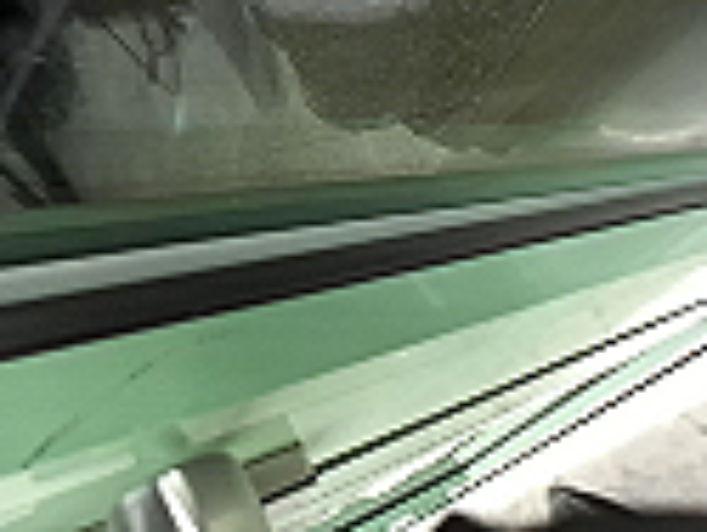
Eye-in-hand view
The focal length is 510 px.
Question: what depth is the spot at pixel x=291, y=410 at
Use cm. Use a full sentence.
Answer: Along the camera's viewing axis, the spot at pixel x=291, y=410 is 16.9 centimetres out.

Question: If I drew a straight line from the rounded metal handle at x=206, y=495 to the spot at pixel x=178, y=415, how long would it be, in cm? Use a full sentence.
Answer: distance from the rounded metal handle at x=206, y=495 to the spot at pixel x=178, y=415 is roughly 3.4 centimetres

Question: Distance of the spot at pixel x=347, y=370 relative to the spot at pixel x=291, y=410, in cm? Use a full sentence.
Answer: Measured in 3D, the distance from the spot at pixel x=291, y=410 to the spot at pixel x=347, y=370 is 2.6 centimetres.

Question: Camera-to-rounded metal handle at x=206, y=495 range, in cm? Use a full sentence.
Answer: The distance from the camera to the rounded metal handle at x=206, y=495 comes out to 15.2 centimetres.

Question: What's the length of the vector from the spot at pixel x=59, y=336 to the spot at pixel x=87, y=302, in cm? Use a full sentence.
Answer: The direct distance between the spot at pixel x=59, y=336 and the spot at pixel x=87, y=302 works out to 1.2 centimetres.

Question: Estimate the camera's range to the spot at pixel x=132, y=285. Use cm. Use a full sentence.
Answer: Along the camera's viewing axis, the spot at pixel x=132, y=285 is 13.5 centimetres out.

